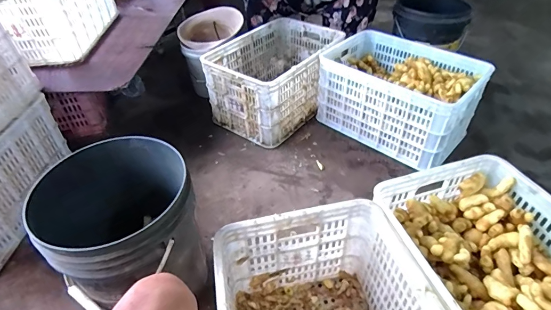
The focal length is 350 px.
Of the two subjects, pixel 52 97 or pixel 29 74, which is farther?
pixel 52 97

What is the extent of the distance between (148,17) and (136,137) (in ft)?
3.561

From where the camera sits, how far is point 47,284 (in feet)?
3.079

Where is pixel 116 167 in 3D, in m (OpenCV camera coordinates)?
(-0.372, 0.029, 0.813)

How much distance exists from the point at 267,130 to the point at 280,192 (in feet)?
0.857

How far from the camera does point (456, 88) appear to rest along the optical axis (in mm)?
1203

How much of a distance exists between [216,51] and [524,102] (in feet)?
4.586

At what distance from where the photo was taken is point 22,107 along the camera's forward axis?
3.534 ft

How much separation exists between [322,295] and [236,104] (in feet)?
2.500

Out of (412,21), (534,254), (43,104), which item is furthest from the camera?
(412,21)

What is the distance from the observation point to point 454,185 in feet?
2.885

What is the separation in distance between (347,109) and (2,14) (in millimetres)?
1254

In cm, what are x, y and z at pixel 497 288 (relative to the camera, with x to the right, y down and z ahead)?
(42.8, 25.8, 66.7)

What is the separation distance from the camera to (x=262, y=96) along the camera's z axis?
3.957 feet

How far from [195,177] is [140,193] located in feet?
1.300

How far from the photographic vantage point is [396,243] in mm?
683

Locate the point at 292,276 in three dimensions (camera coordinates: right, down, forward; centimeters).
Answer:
(4.4, 30.6, 87.5)

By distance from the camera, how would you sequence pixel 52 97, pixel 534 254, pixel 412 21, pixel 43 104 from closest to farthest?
1. pixel 534 254
2. pixel 43 104
3. pixel 52 97
4. pixel 412 21

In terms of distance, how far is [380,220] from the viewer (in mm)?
723

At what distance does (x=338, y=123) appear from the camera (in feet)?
4.643

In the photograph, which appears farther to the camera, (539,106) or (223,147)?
(539,106)

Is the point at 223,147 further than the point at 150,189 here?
Yes

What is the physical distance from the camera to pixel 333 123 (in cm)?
142.9
